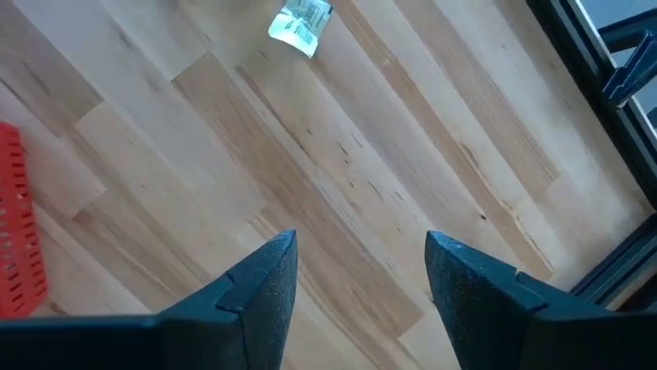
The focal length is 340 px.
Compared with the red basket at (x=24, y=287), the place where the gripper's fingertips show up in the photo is higher.
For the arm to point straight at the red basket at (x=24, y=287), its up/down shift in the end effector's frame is 8.6 cm down.
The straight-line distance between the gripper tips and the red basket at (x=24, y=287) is 25.3 cm.
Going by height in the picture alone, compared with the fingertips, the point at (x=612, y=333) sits lower.
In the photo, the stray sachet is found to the left of the gripper.
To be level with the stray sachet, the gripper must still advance 18.9 cm.
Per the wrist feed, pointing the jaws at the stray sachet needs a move up.
